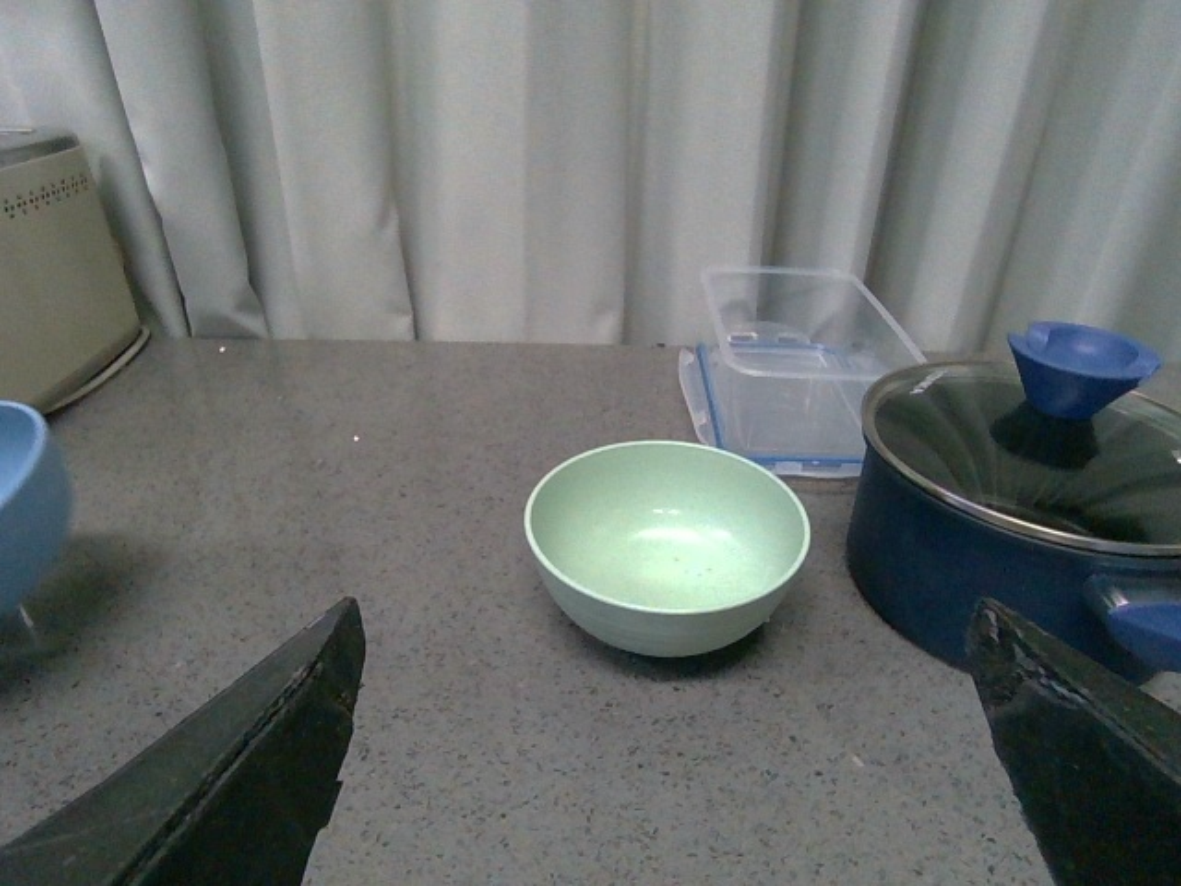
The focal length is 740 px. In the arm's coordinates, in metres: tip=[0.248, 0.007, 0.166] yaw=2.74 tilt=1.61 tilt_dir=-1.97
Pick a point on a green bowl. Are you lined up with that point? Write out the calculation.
Green bowl: pixel (670, 545)
Going straight down, the gripper lands: below the picture
Error right in the picture ~ 0.031 m
Error up in the picture ~ 0.266 m
Picture right, in the arm's axes = (cos(yaw), sin(yaw)) = (cos(2.74), sin(2.74)) = (-0.920, 0.391)
Picture up, in the arm's axes = (-sin(yaw), cos(yaw)) = (-0.391, -0.920)
Move = error right * picture right + error up * picture up = 0.031 * (-0.920, 0.391) + 0.266 * (-0.391, -0.920) = (-0.133, -0.233) m
New position = tip + move = (0.248, 0.007) + (-0.133, -0.233) = (0.115, -0.226) m
Distance to move = sqrt((-0.133)**2 + (-0.233)**2) = 0.268 m
Lined up (within 0.02 m)? 0.268 >= 0.02, so no
